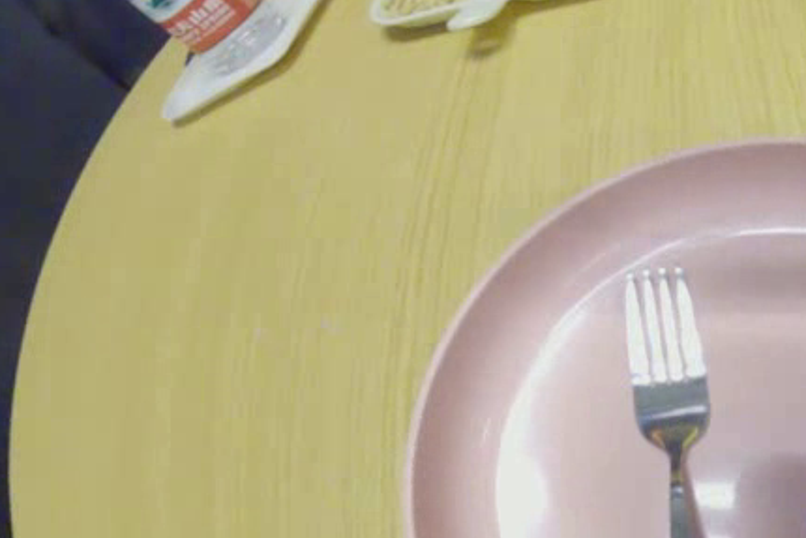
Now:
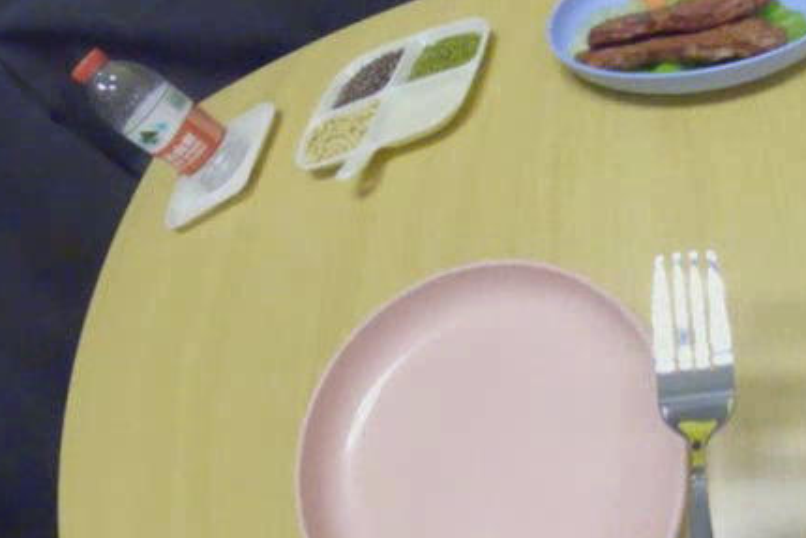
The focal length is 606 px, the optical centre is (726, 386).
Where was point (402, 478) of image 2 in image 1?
[601, 507]
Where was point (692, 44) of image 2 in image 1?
out of view
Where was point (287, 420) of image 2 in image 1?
[342, 390]
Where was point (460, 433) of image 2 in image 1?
[724, 428]
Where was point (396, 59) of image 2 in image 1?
out of view
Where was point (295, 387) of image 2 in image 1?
[357, 333]
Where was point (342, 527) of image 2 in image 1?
out of view
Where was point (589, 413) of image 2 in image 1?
out of view
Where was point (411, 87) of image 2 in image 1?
out of view
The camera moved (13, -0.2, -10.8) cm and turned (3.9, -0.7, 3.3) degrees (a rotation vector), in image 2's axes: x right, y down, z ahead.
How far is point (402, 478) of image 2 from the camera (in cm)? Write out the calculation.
In image 1: (601, 507)
Lens distortion: too large to triangulate
Depth by eye ≈ 26.4 cm
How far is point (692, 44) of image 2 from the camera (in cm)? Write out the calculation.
In image 1: out of view, so can't triangulate
Depth by eye ≈ 30.7 cm
